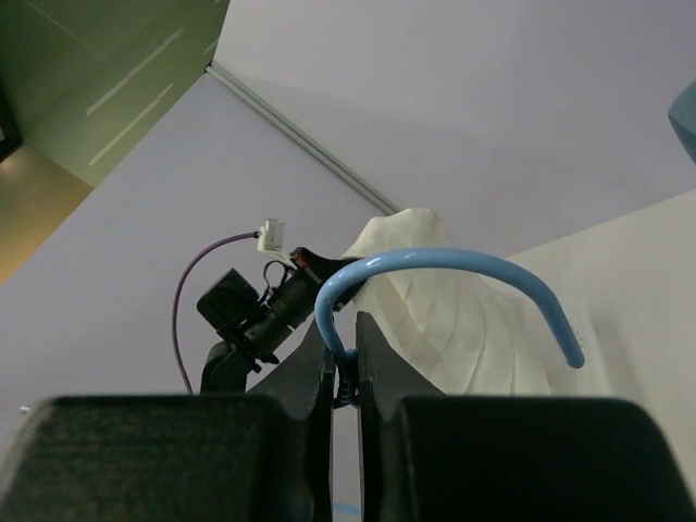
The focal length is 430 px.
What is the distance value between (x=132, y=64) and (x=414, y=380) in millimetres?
2972

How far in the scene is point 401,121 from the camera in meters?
0.971

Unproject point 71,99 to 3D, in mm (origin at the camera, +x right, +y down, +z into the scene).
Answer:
(-1476, -873, 2210)

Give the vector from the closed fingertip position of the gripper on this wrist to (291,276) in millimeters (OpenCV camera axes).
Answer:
(-81, -4, 437)

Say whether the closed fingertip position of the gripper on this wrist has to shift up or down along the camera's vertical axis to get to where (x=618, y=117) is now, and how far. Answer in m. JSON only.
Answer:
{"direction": "up", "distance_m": 0.282}

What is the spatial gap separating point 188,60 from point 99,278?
2.537m

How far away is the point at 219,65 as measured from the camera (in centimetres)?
106.6

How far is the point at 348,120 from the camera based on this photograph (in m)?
1.035

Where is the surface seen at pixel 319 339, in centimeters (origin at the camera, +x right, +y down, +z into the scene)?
(-0.9, 2.0, 11.6)

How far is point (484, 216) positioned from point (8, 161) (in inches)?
94.98

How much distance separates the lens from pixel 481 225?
113.8cm

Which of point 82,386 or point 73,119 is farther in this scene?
point 73,119

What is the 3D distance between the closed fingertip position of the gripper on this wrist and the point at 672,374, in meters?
0.694

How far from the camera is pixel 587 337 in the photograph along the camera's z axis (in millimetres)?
664

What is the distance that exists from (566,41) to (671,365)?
538mm

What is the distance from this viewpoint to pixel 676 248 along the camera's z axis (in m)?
0.750

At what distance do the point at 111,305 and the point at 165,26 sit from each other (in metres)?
2.372

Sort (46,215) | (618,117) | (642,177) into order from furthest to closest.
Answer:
(46,215), (642,177), (618,117)

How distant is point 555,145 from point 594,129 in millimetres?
77

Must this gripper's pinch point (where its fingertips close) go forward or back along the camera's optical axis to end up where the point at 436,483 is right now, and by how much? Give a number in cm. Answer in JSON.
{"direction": "back", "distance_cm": 11.3}

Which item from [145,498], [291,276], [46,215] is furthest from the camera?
[46,215]

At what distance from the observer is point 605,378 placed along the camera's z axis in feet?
1.984

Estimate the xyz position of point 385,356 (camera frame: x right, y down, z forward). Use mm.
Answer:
(8, 21, 101)

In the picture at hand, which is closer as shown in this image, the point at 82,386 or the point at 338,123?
the point at 82,386

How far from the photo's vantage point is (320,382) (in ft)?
0.284

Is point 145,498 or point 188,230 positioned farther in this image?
point 188,230

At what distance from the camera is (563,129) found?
815 mm
